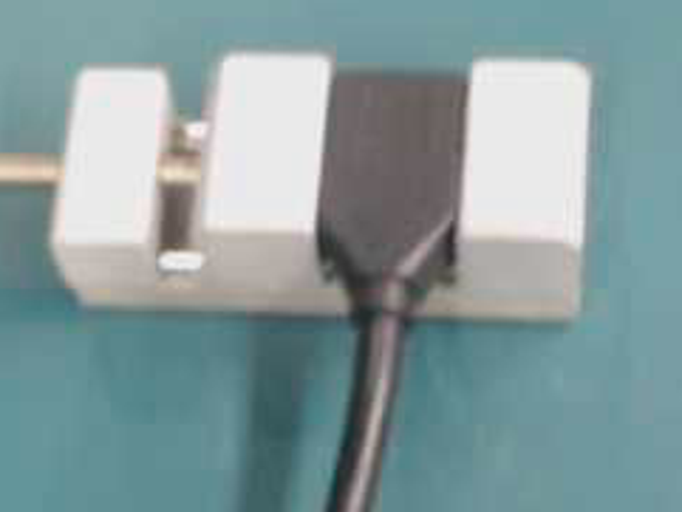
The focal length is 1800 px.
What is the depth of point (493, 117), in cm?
22.0
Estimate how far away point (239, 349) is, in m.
0.23
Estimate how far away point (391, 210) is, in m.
0.22
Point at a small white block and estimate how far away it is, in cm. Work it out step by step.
Pixel: (108, 196)
Opposite edges: (99, 301), (121, 68)
Span in the image = sqrt((121 - 99)^2 + (301 - 68)^2) = 234 px
True span ≈ 3.0 cm
Depth = focal length * true span / span in the image = 1800 * 3.0 / 234 = 23.1 cm
